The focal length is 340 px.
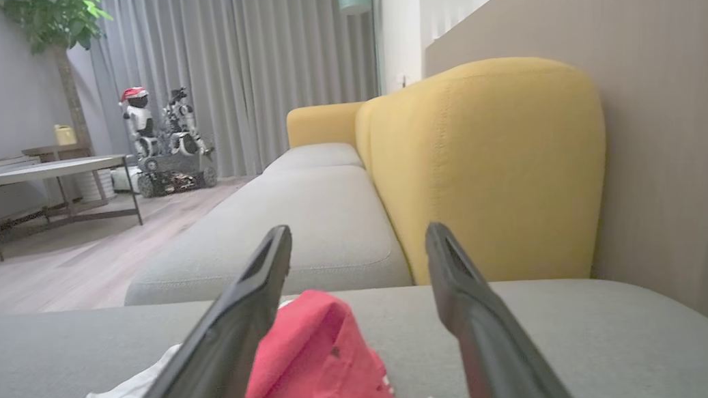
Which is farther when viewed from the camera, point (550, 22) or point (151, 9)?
point (151, 9)

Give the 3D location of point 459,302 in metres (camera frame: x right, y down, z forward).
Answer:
(0.025, 0.024, 0.079)

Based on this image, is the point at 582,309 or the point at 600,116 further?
the point at 600,116

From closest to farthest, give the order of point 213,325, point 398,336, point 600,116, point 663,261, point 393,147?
point 213,325
point 398,336
point 663,261
point 600,116
point 393,147

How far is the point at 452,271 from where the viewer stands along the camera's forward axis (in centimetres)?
8.5

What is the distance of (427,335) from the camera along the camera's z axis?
0.344 m

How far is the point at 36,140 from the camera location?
8.869 feet

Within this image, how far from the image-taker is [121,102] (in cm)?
337.8

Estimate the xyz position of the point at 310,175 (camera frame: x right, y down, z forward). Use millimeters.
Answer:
(-178, -95, 1397)

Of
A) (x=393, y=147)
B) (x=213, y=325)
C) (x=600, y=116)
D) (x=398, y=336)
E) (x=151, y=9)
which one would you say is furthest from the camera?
(x=151, y=9)

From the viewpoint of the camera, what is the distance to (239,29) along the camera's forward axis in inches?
138.93

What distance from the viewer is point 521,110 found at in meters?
0.514

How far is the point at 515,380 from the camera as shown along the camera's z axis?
0.191 ft

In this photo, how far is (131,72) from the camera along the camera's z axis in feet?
11.735

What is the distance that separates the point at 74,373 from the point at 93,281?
1.403 meters

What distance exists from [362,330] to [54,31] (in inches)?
146.95

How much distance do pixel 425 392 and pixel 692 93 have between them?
49.6cm

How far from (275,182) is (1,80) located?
2.726 meters

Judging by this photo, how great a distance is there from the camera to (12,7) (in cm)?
252.3

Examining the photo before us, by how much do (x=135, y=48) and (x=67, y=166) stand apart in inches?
89.99

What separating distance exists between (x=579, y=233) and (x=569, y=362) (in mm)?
343

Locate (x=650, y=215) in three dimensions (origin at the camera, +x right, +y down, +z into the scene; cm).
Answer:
(44.2, 2.4, 48.8)

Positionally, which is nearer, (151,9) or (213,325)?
(213,325)
